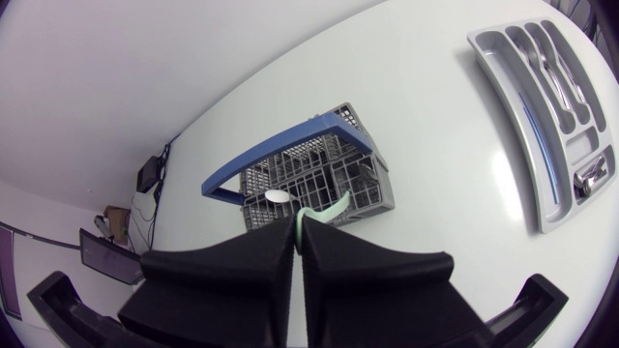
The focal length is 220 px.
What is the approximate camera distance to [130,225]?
1.080m

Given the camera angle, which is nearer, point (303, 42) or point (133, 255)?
point (303, 42)

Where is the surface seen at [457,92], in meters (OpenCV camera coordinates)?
(0.285, -0.128, 0.309)

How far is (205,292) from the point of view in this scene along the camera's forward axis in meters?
0.039

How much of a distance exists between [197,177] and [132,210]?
2.943 ft

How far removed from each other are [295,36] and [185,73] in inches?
14.16

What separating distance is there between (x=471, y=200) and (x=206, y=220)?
64.7 centimetres

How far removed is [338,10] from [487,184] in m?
0.543

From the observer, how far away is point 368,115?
1.319 ft

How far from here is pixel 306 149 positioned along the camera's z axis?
0.317m

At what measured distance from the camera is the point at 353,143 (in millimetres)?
227

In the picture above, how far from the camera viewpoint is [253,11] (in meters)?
0.454

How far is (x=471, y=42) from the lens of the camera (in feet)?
0.837

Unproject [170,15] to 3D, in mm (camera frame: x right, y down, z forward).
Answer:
(-328, -371, 390)

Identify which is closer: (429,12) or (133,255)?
(429,12)

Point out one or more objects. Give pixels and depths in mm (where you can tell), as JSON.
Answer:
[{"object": "green utensil", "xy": [333, 211]}, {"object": "basket", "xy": [319, 178], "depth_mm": 289}]

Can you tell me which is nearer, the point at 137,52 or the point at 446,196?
the point at 446,196

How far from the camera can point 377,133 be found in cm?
38.2
